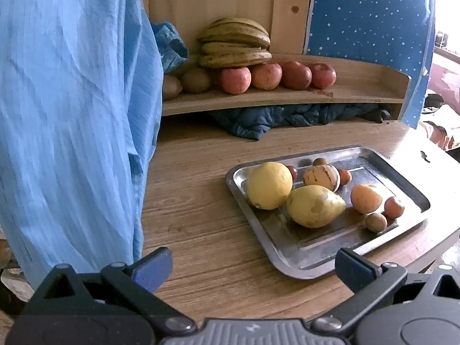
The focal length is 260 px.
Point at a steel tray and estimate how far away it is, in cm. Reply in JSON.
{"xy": [403, 187], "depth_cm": 38.8}
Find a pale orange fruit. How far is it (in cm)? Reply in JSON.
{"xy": [366, 198], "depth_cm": 31.3}
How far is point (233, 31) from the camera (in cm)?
40.8
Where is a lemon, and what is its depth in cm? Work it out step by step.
Pixel: (269, 185)
Opposite edges: (267, 209), (271, 161)
Size in pixels = √((271 - 267)² + (209 - 161)²) = 48 px
Physical size ≈ 5.8 cm
Distance = focal length × physical size / size in pixels = 260 × 5.8 / 48 = 31.4 cm
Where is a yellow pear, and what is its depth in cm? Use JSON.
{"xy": [315, 206], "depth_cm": 27.5}
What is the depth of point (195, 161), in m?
0.40
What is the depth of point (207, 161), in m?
0.40
